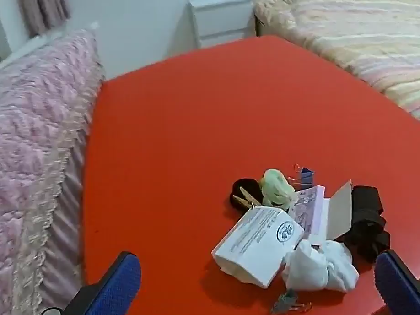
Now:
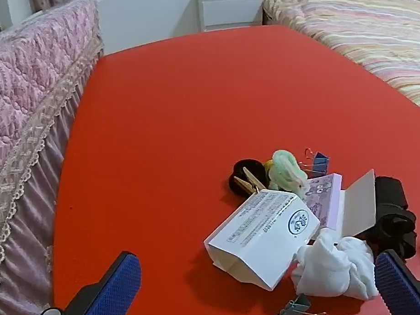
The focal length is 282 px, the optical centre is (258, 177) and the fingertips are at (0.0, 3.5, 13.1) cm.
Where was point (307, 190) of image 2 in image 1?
[295, 201]
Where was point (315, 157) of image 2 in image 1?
[302, 171]
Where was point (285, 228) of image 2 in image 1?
[274, 237]
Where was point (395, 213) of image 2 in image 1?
[367, 218]
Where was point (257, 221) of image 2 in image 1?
[251, 234]
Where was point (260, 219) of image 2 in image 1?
[253, 231]
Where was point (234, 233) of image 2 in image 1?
[234, 244]
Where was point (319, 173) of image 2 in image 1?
[306, 185]
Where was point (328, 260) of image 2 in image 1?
[307, 262]
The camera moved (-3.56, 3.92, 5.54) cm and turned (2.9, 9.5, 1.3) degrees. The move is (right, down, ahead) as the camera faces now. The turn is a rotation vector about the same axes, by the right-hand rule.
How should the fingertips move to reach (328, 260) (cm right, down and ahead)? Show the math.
In image 1: (307, 262)
Lens distortion: small
With the camera's turn undone = (307, 262) rotated by (-2.9, -9.5, -1.3) degrees = (262, 276)
Disparity in x = 262 - 328 = -66 px
Pixels from centre = 262 - 258 = 4 px
Depth = (focal length · move right - pixels from centre · move ahead) / disparity = (282 · (-3.56) - 4 · 5.54) / (-66) = (-1003.92 - 22.16) / (-66) = -1026.08 / (-66) = 15.5 cm
Right of the camera ≈ 4.0 cm
Down from the camera ≈ 4.8 cm
From the fingertips = (right, down, depth) - fingertips = (4.0, 4.8, 15.5) - (0.0, 3.5, 13.1) = (4.0, 1.3, 2.4) cm
Would the fingertips close on that exact spot? no
